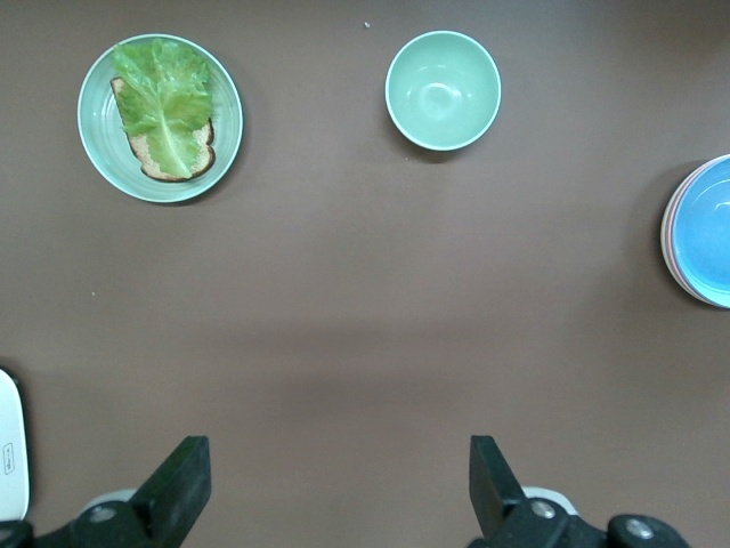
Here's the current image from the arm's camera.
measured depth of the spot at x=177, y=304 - 0.580m
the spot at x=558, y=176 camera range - 0.571m
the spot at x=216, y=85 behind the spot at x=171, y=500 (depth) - 0.424m
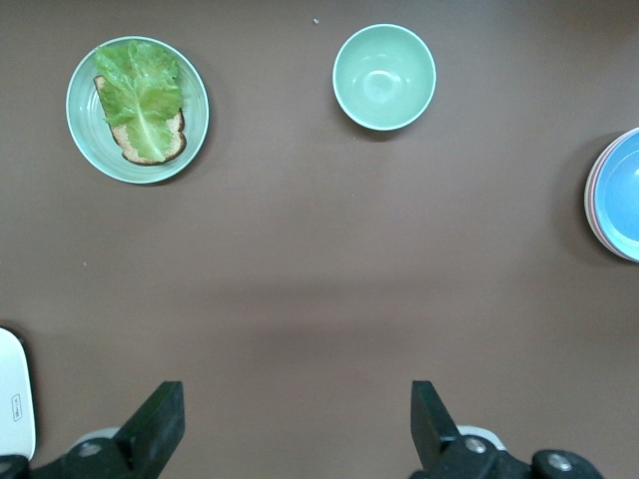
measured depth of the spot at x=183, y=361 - 0.597m
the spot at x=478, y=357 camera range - 0.593m
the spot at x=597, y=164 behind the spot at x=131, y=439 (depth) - 0.426m
